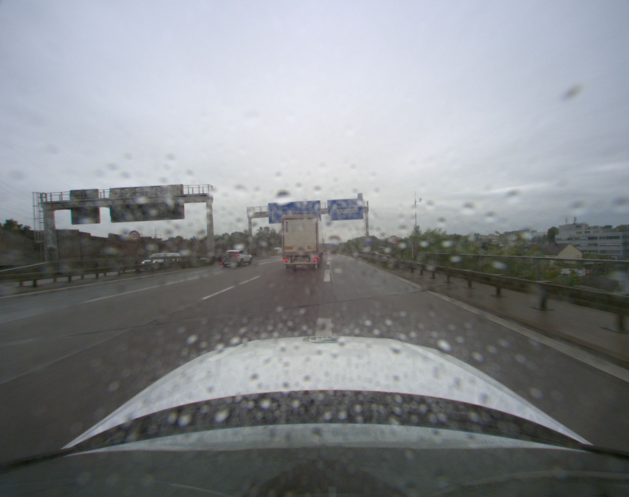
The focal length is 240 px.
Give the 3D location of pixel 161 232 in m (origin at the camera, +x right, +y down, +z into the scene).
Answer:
(-11.75, -1.09, 17.63)

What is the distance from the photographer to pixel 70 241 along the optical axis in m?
30.7

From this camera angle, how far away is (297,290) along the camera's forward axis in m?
8.59

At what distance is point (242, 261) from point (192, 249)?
41985mm

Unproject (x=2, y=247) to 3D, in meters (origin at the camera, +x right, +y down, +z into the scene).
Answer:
(-32.82, 0.02, 24.38)

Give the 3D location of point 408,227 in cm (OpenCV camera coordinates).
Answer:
(731, -159, 1930)

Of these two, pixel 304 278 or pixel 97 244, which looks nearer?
pixel 304 278

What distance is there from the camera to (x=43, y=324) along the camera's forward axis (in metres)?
4.97

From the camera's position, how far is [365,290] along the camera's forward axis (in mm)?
8462

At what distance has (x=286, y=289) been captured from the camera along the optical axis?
8.73 metres

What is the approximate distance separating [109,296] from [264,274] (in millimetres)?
7538

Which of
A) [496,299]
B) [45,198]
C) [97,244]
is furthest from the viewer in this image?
[97,244]

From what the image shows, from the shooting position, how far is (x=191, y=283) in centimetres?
1131

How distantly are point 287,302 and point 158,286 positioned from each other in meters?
7.28

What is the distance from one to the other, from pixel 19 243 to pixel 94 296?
30646 mm

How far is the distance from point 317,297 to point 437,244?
49.7 ft

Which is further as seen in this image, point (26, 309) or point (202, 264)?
point (202, 264)

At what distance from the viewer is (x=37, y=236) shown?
89.4 ft

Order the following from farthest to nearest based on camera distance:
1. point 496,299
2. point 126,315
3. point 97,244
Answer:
point 97,244 → point 496,299 → point 126,315

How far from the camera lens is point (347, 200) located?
39.7 metres

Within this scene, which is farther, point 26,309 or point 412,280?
point 412,280

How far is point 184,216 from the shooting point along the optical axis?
28.0 metres

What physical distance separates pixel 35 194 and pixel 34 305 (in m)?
32.3
